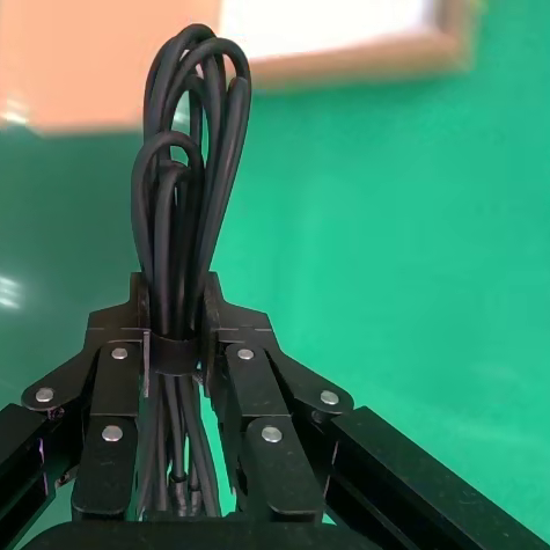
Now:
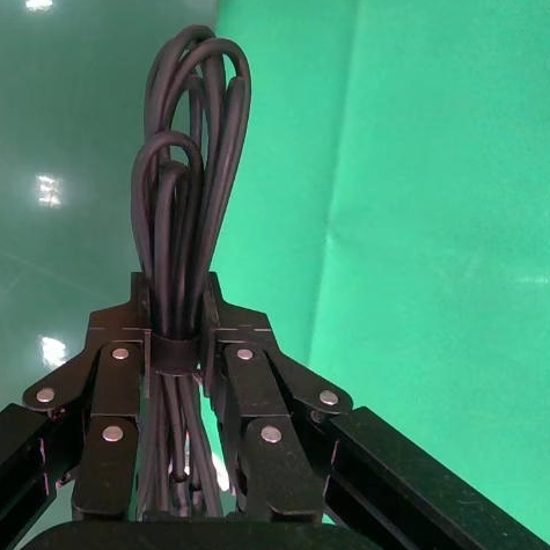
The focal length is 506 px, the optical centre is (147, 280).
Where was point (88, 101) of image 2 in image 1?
[52, 212]
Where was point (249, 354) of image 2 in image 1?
on the gripper
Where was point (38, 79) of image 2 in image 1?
[5, 188]
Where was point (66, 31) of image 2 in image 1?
[36, 148]
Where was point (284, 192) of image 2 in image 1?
hidden
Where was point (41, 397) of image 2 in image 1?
on the gripper
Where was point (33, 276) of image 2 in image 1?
out of view
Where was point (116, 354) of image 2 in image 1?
on the gripper
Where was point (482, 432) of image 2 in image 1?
out of view
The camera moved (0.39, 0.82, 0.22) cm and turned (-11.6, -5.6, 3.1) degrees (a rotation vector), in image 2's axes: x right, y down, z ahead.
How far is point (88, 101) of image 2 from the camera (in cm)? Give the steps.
Same point in image 1: (52, 212)
Lens distortion: small
Without the rotation = (52, 212) rotated by (11.6, 5.6, -3.1) degrees = (93, 109)
Shift in y = 109 − 101 = 8 px, too small to triangulate
Depth by eye ≈ 49.2 cm
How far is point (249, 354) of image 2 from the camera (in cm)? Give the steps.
Same point in image 1: it moves with the camera, so can't triangulate
Depth by eye ≈ 12.1 cm
